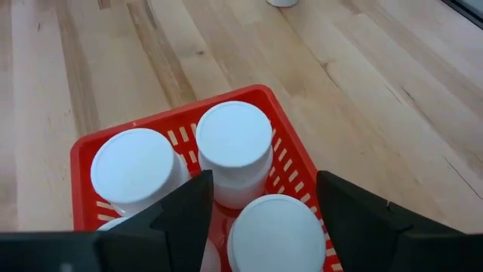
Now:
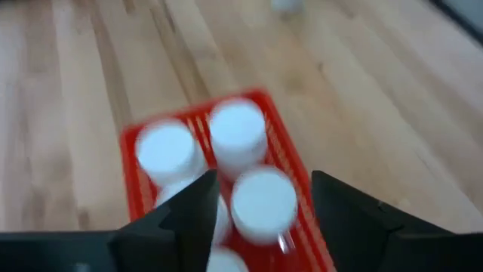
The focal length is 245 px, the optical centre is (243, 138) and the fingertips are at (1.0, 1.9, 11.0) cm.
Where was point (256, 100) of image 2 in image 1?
[256, 100]
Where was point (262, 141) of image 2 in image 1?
[265, 154]
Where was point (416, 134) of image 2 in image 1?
[440, 137]
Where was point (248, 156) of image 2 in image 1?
[248, 175]
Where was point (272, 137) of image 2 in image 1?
[277, 146]
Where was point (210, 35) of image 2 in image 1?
[198, 31]
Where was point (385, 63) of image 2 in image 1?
[397, 60]
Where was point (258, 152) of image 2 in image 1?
[261, 169]
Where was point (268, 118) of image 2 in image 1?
[271, 123]
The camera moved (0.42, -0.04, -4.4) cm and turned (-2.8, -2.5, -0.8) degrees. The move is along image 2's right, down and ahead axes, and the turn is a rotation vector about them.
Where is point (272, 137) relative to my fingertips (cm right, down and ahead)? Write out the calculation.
In image 1: (277, 146)
Lens distortion: small
Corrected for the turn = (277, 146) rotated by (2.8, 2.5, 0.8) degrees = (288, 135)
Parallax in x = 288 − 272 = 16 px
Pixels from centre = 288 − 243 = 45 px
Depth = (focal length × move right − pixels from centre × move ahead) ÷ parallax = (245 × 0.42 − 45 × (-4.4)) ÷ 16 = (102.9 − (-198)) ÷ 16 = 300.9 ÷ 16 = 18.8 cm
Right of the camera = (x − centre x) × depth ÷ focal length = (272 − 243) × 18.8 ÷ 245 = 2.2 cm
Down from the camera = (y − centre y) × depth ÷ focal length = (137 − 138) × 18.8 ÷ 245 = -0.1 cm
From the fingertips = (right, down, depth) − fingertips = (2.2, -0.1, 18.8) − (1.0, 1.9, 11.0) = (1.2, -2.0, 7.8) cm
If I closed now, would that point be between the fingertips? no
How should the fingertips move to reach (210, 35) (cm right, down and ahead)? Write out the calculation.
In image 1: (198, 31)
Lens distortion: small
Corrected for the turn = (198, 31) rotated by (2.8, 2.5, 0.8) degrees = (210, 17)
Parallax in y = 17 − 35 = -18 px
Pixels from centre = 17 − 138 = -121 px
Depth = (focal length × move down − pixels from centre × move ahead) ÷ parallax = (245 × (-0.04) − (-121) × (-4.4)) ÷ (-18) = (-9.8 − 532.4) ÷ (-18) = -542.2 ÷ (-18) = 30.1 cm
Right of the camera = (x − centre x) × depth ÷ focal length = (210 − 243) × 30.1 ÷ 245 = -4.1 cm
Down from the camera = (y − centre y) × depth ÷ focal length = (35 − 138) × 30.1 ÷ 245 = -12.7 cm
From the fingertips = (right, down, depth) − fingertips = (-4.1, -12.7, 30.1) − (1.0, 1.9, 11.0) = (-5.1, -14.6, 19.1) cm
If I closed now, would that point be between the fingertips? no
